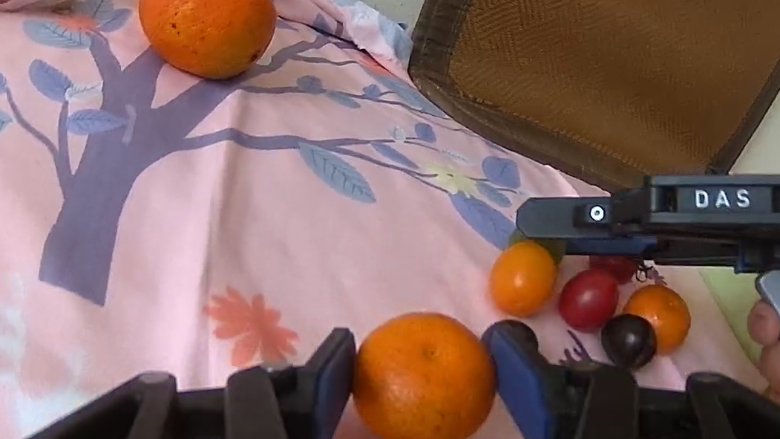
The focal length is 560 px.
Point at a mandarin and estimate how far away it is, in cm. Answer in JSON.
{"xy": [424, 381], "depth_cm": 12.7}
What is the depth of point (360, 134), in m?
0.30
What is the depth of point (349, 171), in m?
0.27
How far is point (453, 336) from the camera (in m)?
0.14
